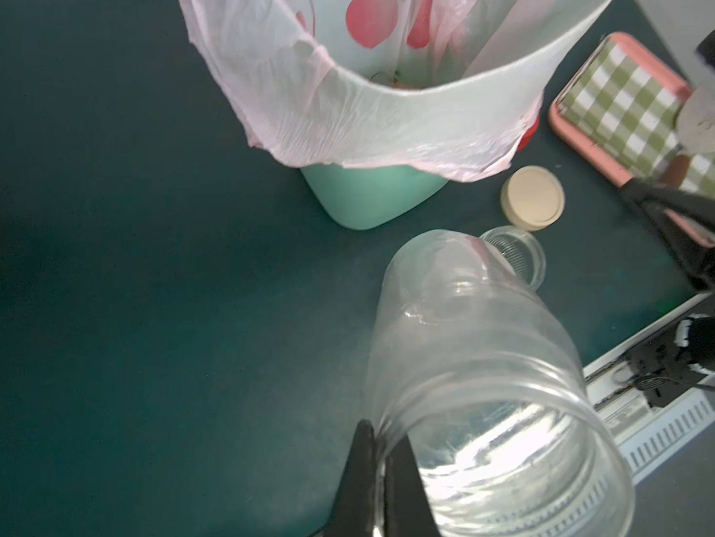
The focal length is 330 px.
Not the pixel distance, the real one: how far is the spot at (142, 280) from the spot at (362, 111)? Round it.
Approximately 0.33m.
Find the real distance, not the image one, between the spot at (153, 55) and the spot at (605, 346). Round it.
About 0.68m.
What's the front-to-back distance from the spot at (135, 472) to the spot at (605, 346), relative to the camera? Round it.
I'd say 0.05m.
Compare the spot at (77, 481) with the spot at (153, 55): which one is closer to the camera?
The spot at (77, 481) sits closer.
Please tell me the depth of the spot at (692, 324) as seen from the camera. Round it.
Its depth is about 0.38m.
is the spot at (142, 280) further away than 0.9m from cam
Write 1 for yes and 0 for no.
0
